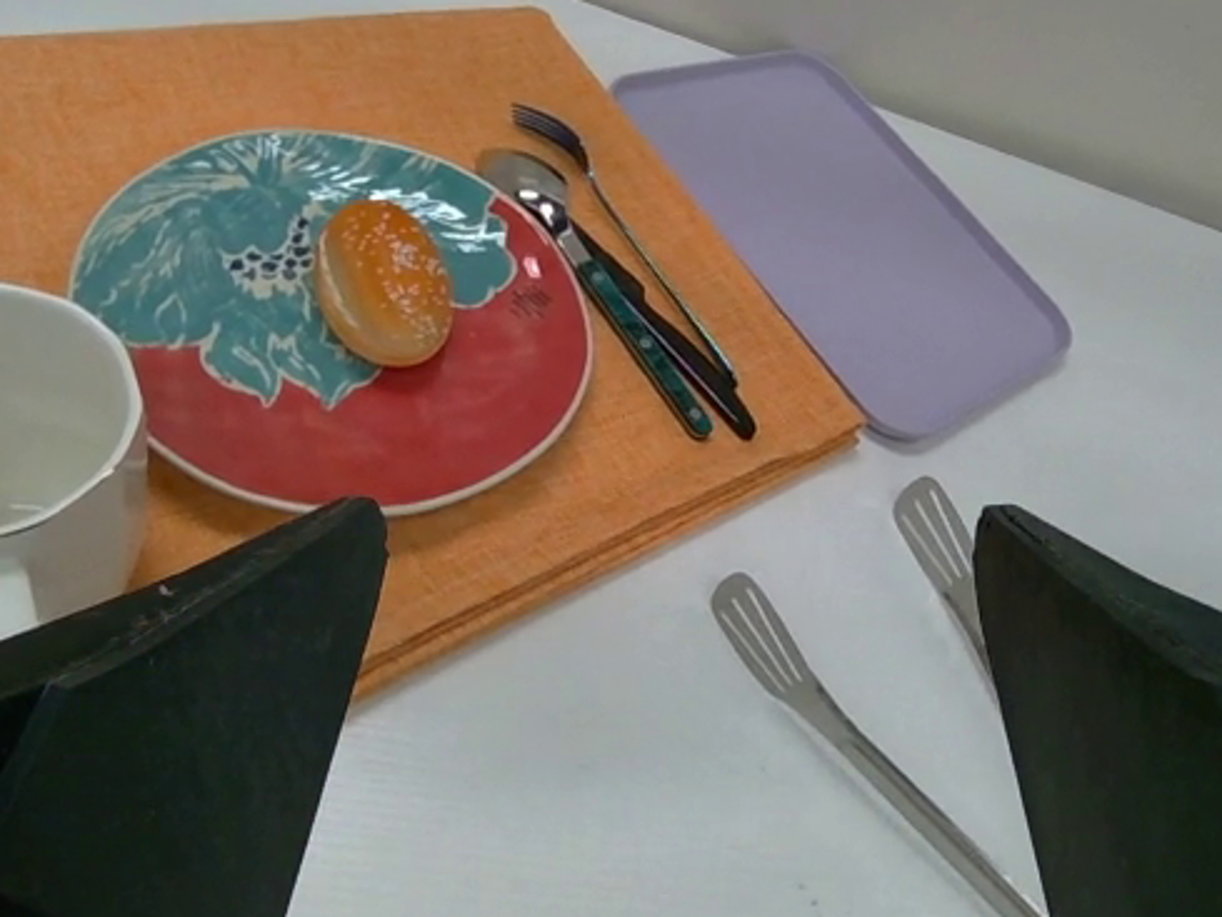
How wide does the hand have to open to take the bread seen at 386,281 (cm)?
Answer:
Just about 5.6 cm.
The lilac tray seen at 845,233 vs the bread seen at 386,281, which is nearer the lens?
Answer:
The bread is in front.
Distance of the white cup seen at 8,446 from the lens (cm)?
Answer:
30.7 cm from the camera.
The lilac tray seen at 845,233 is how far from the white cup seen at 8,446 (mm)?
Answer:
Just about 475 mm.
